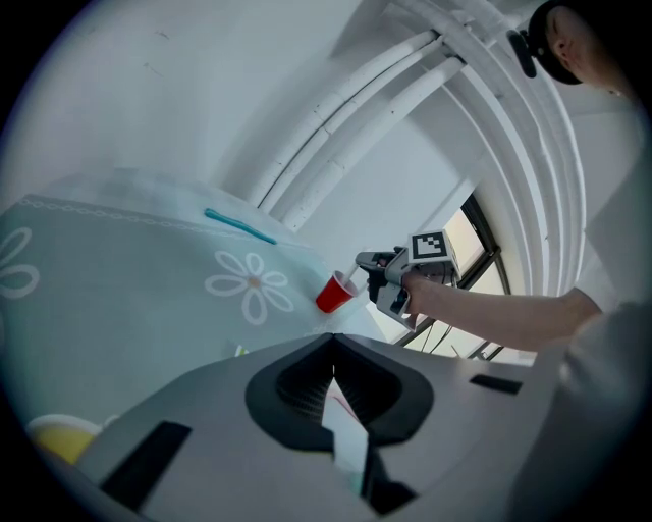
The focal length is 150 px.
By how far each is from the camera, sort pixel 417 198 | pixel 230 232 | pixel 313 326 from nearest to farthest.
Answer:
1. pixel 313 326
2. pixel 230 232
3. pixel 417 198

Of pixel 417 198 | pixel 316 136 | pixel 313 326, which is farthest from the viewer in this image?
pixel 417 198

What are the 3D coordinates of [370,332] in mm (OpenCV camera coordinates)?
(117, 199, 391)

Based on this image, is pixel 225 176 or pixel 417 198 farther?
pixel 417 198

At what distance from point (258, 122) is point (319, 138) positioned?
35.3cm

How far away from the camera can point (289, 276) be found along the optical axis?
0.338 meters

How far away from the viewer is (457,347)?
161.7 centimetres

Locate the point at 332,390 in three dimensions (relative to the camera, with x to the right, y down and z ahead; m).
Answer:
(0.007, 0.181, 0.176)

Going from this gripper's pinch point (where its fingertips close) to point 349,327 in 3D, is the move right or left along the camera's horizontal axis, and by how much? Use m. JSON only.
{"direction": "right", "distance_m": 0.044}

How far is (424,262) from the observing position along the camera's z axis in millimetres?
206

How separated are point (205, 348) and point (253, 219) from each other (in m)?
0.377

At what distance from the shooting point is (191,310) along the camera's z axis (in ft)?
0.440

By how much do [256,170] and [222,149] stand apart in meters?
0.249

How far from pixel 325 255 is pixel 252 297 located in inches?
25.52

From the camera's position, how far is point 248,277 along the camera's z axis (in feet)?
0.793

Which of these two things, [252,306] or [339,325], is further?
[339,325]

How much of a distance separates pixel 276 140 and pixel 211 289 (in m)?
0.708

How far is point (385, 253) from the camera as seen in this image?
27.4 cm

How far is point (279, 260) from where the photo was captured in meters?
0.357

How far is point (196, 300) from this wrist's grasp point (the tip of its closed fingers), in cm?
16.9

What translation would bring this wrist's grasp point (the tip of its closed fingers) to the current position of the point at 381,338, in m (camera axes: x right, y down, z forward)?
(0.148, 0.175, 0.294)

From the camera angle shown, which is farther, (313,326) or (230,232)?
(230,232)

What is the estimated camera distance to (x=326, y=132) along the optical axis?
0.461 m

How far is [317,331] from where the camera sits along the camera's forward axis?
260 millimetres

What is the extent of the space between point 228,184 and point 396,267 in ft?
2.691

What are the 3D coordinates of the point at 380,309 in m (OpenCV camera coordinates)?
(0.086, 0.080, 0.237)

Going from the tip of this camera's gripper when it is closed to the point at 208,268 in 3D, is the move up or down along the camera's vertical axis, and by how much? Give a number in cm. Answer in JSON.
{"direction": "up", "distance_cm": 4.1}
